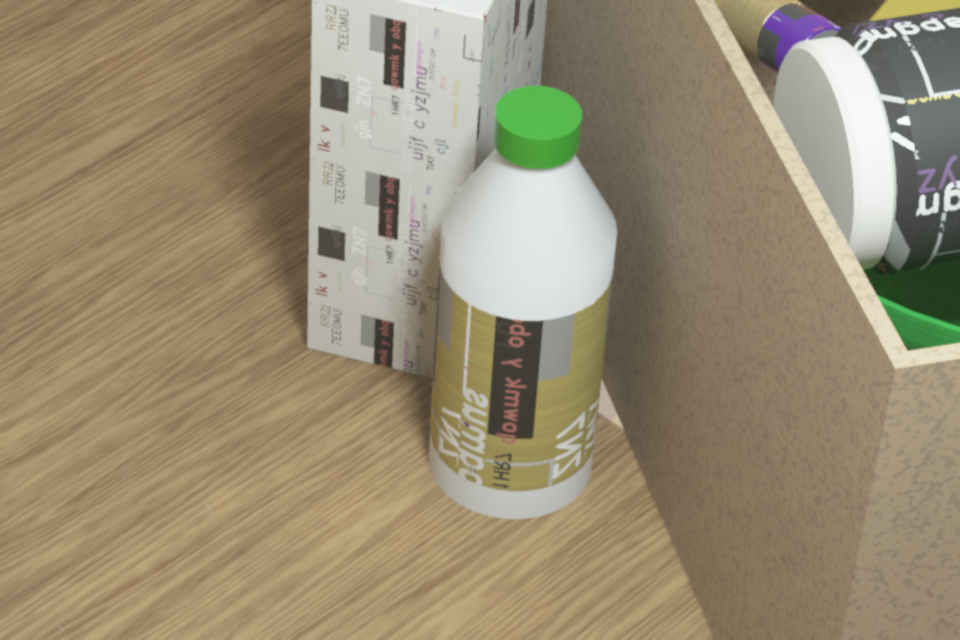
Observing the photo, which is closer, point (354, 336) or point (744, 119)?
point (744, 119)

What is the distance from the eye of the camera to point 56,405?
113.5cm

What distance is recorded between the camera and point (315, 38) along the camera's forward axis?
3.483ft

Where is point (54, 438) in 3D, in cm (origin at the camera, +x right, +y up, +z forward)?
(-16.3, -4.6, 112.2)

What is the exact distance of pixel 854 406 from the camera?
34.89 inches

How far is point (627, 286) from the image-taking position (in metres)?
1.105

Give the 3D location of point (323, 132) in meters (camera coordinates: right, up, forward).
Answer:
(-0.058, 0.070, 1.090)

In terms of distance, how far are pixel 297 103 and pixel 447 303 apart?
0.840 feet

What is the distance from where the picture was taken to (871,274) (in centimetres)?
110.5

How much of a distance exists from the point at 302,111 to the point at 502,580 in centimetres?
28.6

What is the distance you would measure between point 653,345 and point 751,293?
12.2 cm

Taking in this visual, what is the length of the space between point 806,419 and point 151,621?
26.7 cm

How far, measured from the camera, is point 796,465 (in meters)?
0.946

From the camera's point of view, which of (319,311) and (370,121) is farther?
(319,311)

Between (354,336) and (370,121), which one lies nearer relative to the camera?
(370,121)

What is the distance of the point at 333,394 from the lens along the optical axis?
1.148 metres

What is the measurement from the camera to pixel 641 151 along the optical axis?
1063 mm
